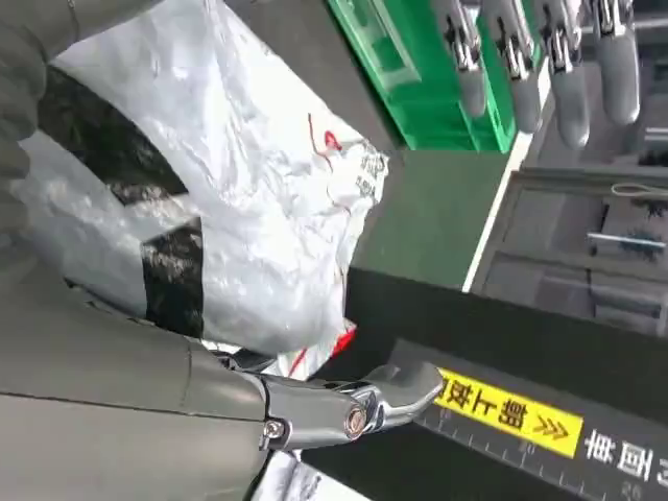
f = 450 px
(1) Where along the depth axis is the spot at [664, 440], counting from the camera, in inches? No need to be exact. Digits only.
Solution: 9
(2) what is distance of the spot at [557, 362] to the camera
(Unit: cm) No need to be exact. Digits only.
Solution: 27
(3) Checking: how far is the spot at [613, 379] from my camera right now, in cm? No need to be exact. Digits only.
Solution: 25
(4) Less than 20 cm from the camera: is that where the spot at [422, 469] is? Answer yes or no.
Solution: No
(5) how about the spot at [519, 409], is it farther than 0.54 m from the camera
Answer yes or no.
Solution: No
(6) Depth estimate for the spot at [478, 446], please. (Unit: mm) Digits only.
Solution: 262
